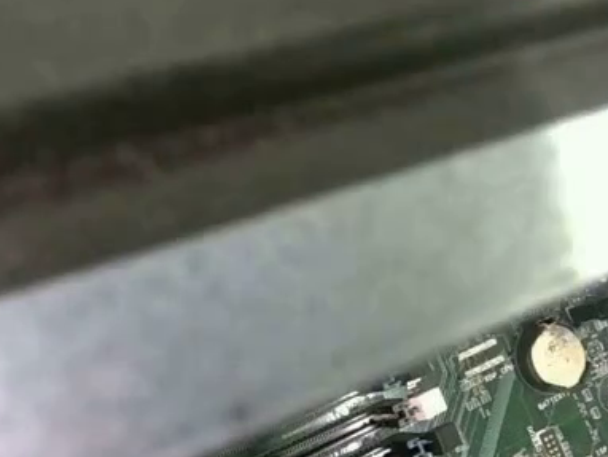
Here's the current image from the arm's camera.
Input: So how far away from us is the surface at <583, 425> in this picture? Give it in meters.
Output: 0.197 m.
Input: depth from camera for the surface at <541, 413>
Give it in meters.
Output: 0.194 m.
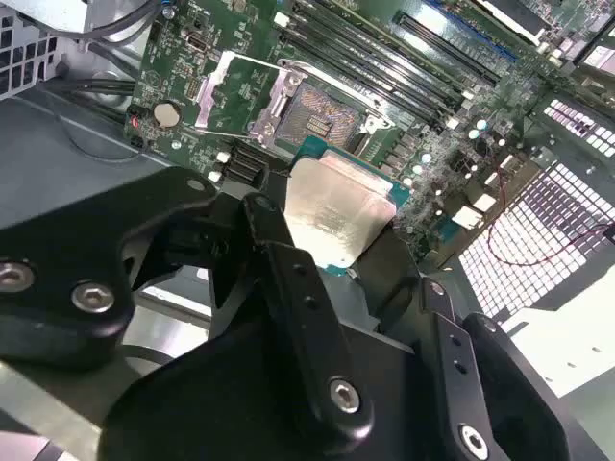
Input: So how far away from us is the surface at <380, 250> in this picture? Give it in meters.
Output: 0.146 m.
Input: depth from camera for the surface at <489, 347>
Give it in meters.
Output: 0.103 m.
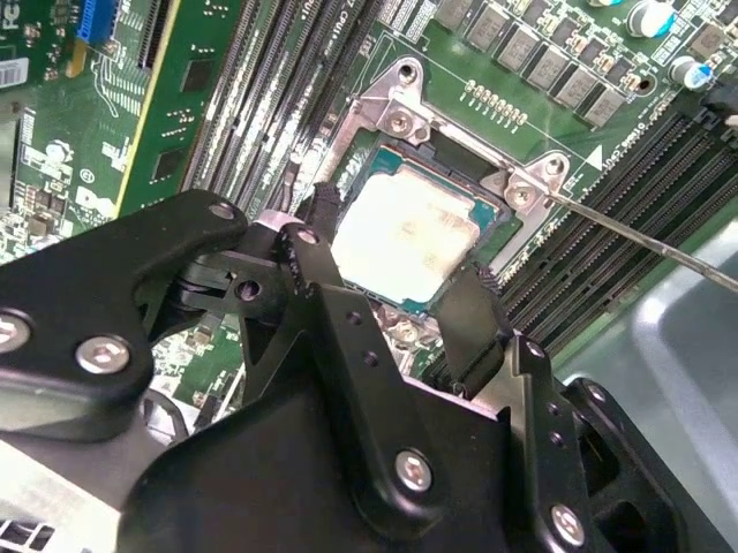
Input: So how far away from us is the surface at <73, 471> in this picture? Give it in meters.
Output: 0.054 m.
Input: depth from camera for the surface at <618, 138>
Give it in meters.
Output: 0.141 m.
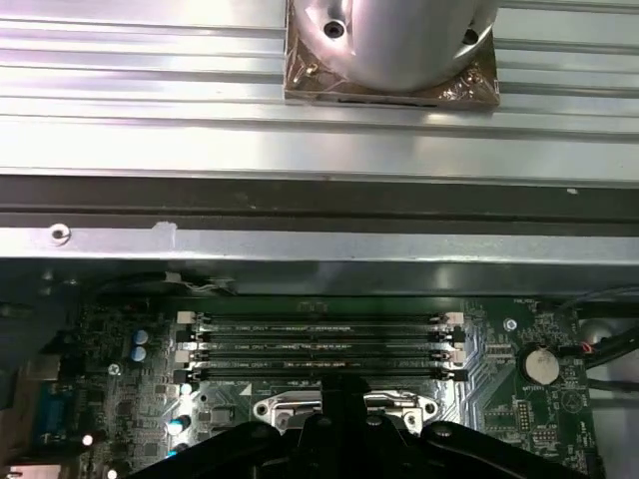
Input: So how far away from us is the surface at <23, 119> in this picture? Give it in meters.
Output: 0.272 m.
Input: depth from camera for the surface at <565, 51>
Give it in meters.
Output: 0.314 m.
